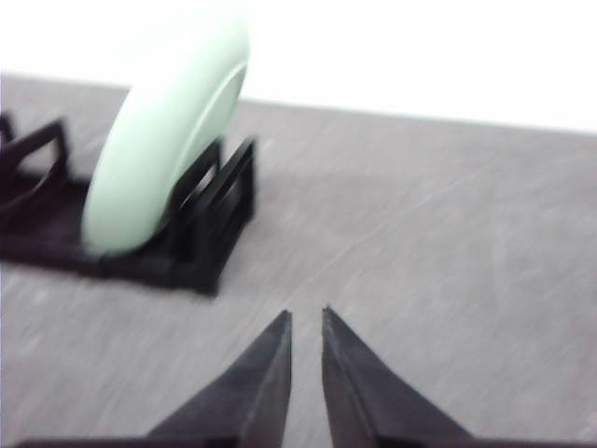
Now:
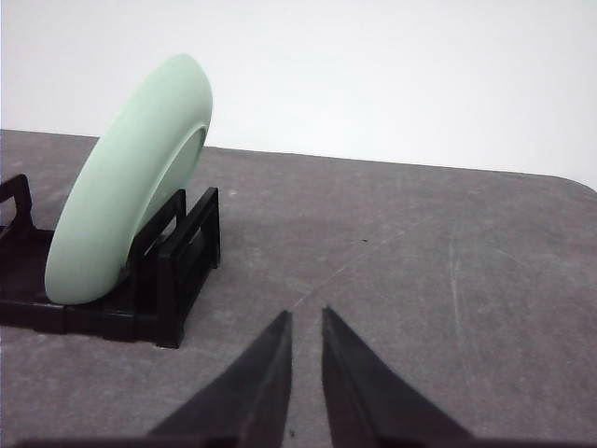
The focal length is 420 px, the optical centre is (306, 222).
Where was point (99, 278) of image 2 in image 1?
[137, 228]
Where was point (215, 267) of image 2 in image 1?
[252, 219]
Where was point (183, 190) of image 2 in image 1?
[217, 143]
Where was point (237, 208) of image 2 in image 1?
[274, 160]
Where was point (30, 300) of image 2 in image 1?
[71, 246]
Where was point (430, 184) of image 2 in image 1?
[476, 139]
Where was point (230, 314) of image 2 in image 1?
[266, 267]
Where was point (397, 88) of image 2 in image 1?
[446, 32]
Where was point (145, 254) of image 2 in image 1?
[181, 206]
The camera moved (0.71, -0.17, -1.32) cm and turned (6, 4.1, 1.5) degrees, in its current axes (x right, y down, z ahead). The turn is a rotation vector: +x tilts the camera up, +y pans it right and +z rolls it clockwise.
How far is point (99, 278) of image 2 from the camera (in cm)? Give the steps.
Same point in image 1: (137, 228)
Lens distortion: small
With the camera's turn undone = (137, 228) rotated by (-6, -4.1, -1.5) degrees = (100, 278)
Parallax in x = 100 − 99 = 1 px, too small to triangulate
Depth ≈ 26.0 cm
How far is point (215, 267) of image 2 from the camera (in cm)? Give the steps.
Same point in image 1: (252, 219)
Lens distortion: small
With the camera's turn undone = (252, 219) rotated by (-6, -4.1, -1.5) degrees = (221, 265)
Parallax in x = 221 − 215 = 6 px, too small to triangulate
Depth ≈ 39.7 cm
